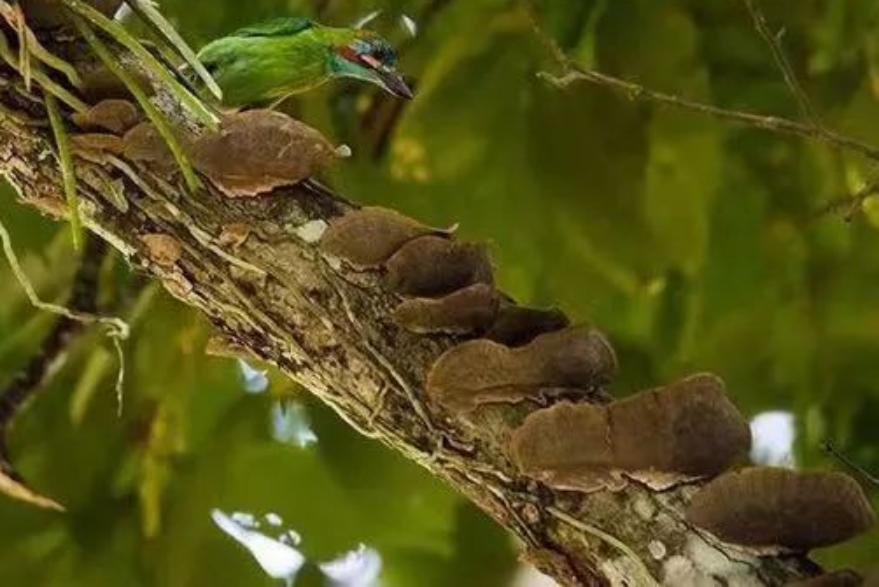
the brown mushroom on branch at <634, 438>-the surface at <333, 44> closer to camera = brown mushroom on branch at <634, 438>
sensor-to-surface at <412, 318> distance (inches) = 40
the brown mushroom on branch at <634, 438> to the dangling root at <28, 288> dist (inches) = 10
